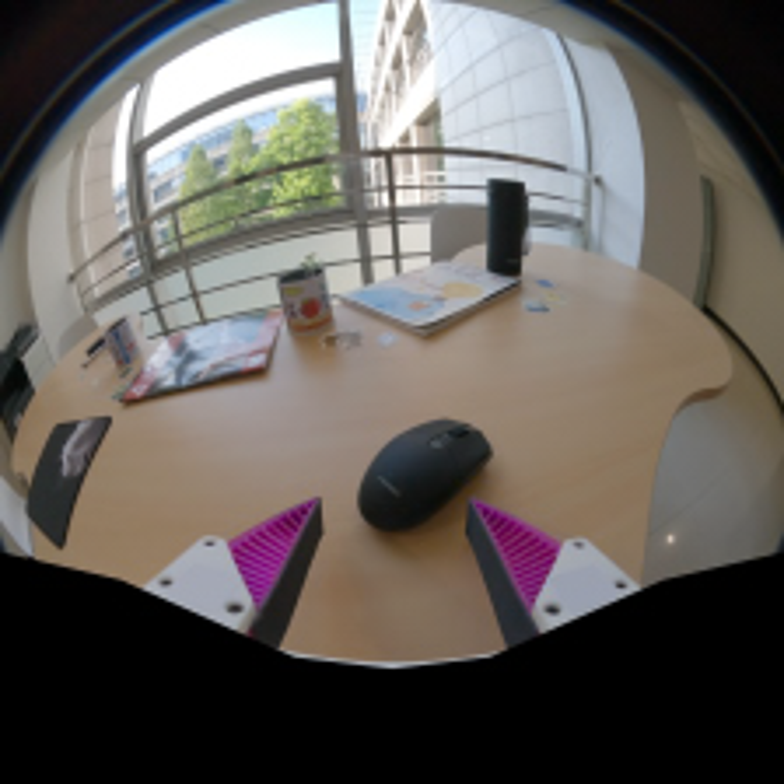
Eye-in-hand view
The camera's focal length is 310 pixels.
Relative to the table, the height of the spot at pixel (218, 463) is 0.0 inches.
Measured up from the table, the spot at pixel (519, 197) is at 6.8 inches.
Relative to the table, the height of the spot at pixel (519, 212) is 5.5 inches.
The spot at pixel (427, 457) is 1.4 inches above the table.
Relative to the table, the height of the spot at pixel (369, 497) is 1.0 inches.
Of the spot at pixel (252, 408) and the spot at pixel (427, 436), the spot at pixel (252, 408) is lower.
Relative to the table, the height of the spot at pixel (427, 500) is 0.9 inches.
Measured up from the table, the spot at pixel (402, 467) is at 1.4 inches.
